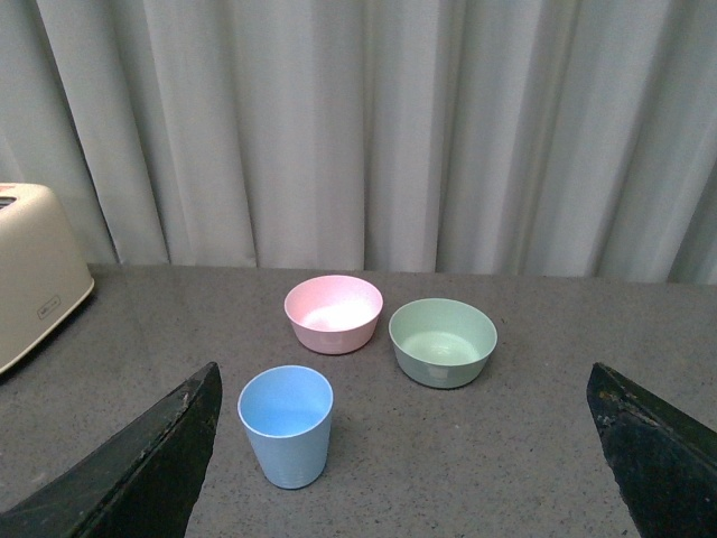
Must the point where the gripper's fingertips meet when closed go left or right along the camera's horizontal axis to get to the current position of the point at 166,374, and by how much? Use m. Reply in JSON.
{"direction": "left", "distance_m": 0.226}

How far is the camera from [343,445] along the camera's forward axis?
0.419m

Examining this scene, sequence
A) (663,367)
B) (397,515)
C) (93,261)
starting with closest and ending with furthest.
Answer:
(397,515), (663,367), (93,261)

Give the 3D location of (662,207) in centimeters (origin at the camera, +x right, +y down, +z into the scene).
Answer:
(44.8, -9.8, 65.2)

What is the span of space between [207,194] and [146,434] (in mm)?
607

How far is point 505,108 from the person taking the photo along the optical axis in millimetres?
585

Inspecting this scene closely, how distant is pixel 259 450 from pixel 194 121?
42.6 cm

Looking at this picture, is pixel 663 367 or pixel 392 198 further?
pixel 392 198

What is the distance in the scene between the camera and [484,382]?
0.488 m

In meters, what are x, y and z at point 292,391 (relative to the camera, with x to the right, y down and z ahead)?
(-0.060, 0.106, 0.404)

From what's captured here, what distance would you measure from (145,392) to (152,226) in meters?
0.299

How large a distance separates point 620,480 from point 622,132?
0.618 meters

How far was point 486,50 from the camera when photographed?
0.566 m

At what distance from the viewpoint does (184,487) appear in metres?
0.082

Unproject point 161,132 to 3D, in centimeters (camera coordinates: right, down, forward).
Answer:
(-27.2, -19.5, 61.2)

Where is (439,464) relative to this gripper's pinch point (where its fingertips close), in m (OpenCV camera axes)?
(0.065, 0.149, 0.300)

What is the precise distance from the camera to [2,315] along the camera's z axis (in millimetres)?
482

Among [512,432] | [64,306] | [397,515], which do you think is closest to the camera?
[397,515]

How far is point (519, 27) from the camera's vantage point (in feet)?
1.751

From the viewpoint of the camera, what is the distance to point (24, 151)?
61.0 cm

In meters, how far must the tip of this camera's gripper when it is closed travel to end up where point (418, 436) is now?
0.357

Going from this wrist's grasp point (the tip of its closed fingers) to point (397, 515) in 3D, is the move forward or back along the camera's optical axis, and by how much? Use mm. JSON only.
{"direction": "forward", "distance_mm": 260}

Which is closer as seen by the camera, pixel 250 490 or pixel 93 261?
pixel 250 490

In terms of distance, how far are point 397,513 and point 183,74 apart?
0.536 metres

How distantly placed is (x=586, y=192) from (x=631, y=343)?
225mm

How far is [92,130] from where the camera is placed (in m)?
0.575

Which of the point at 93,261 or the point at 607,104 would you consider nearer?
the point at 607,104
